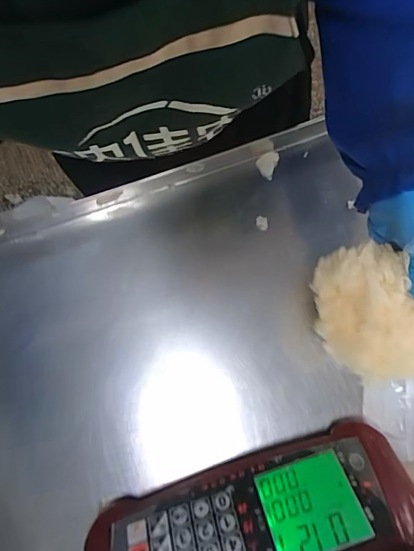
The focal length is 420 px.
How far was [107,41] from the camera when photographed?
258 mm

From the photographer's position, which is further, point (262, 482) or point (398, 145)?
point (262, 482)

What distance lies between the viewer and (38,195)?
4.701 feet

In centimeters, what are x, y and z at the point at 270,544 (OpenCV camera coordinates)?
(5.8, 24.3, 38.3)

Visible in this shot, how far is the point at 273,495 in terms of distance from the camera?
1.358 ft

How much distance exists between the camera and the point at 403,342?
330 mm

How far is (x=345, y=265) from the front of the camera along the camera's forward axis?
1.176 ft

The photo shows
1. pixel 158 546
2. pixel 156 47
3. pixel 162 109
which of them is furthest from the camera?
pixel 158 546

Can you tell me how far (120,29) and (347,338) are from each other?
0.283 meters

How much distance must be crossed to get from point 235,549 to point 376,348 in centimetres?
22.5

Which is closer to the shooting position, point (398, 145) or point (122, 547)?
point (398, 145)

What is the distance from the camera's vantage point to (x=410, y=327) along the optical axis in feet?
1.085

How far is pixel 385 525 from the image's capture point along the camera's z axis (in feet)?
1.220

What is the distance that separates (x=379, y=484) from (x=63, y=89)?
1.409 feet

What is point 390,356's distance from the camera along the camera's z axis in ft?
1.095

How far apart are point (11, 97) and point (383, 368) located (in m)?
0.333

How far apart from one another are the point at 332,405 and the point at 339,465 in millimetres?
73

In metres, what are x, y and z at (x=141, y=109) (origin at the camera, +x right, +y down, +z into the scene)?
(-0.049, -0.125, 0.320)

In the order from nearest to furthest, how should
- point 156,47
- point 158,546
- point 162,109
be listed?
point 156,47
point 162,109
point 158,546

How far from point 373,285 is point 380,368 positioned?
0.223ft

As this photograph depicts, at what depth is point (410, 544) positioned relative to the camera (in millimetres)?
360

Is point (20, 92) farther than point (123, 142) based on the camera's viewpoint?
No

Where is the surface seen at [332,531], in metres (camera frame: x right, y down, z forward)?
(0.114, 0.232, 0.381)
